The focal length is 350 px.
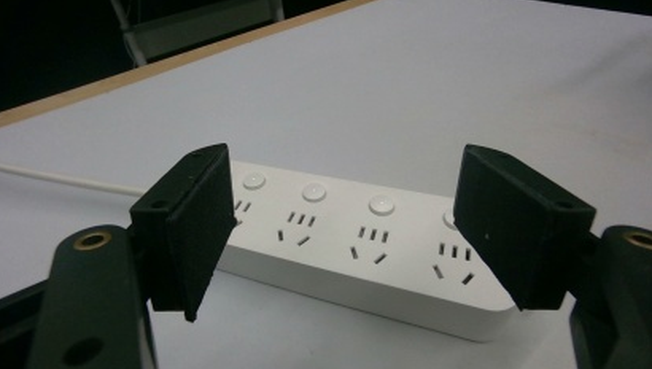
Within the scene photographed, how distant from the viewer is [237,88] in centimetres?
40.1

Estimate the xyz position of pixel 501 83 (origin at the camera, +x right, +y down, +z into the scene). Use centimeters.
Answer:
(18.7, -10.7, 36.7)

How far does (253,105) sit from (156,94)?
5.20 inches

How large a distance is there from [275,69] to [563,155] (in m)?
0.324

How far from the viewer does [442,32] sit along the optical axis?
0.492 m

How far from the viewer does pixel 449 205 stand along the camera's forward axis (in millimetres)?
201

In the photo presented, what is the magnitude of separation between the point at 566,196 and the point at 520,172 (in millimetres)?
14

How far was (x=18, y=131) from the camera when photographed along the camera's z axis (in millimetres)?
359

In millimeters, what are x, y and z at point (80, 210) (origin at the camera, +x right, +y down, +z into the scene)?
(-188, 20, 259)

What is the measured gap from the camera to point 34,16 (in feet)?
4.137

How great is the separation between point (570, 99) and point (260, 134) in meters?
0.300

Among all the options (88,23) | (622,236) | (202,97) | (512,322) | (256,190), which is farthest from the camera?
(88,23)

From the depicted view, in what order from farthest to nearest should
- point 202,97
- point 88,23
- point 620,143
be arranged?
point 88,23
point 202,97
point 620,143

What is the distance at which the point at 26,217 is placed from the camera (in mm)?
257

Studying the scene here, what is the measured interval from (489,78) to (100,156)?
402 millimetres

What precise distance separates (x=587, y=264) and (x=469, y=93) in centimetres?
31.7

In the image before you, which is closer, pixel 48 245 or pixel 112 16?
pixel 48 245

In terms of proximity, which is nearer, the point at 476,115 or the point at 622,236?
the point at 622,236

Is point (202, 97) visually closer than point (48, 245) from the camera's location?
No

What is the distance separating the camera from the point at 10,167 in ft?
0.873

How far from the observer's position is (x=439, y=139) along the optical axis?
0.299 metres

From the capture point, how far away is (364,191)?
8.43 inches

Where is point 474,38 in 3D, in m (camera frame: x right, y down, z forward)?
(0.201, -0.197, 0.466)
